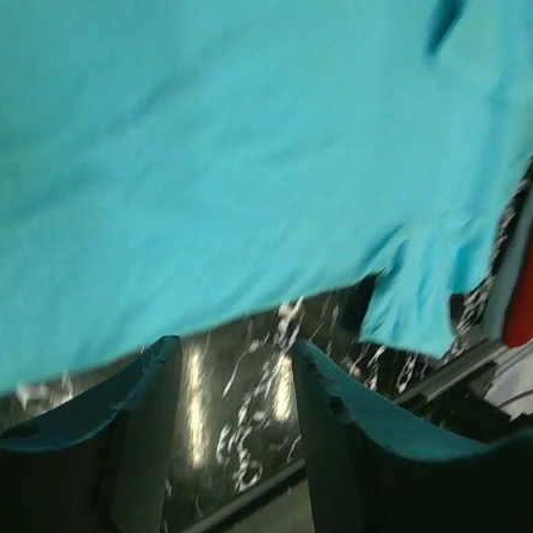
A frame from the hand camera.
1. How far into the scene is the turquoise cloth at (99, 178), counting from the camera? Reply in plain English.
The picture puts the turquoise cloth at (99, 178) at a depth of 20.1 centimetres.
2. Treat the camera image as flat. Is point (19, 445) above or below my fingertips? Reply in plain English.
Point (19, 445) appears below the fingertips in the camera image.
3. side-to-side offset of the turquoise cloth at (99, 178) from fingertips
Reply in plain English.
The lateral shift required before the jaws line up with the turquoise cloth at (99, 178) is 6.1 centimetres left.
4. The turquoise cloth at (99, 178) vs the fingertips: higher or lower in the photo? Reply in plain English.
In the photo, the turquoise cloth at (99, 178) appears higher than the fingertips.
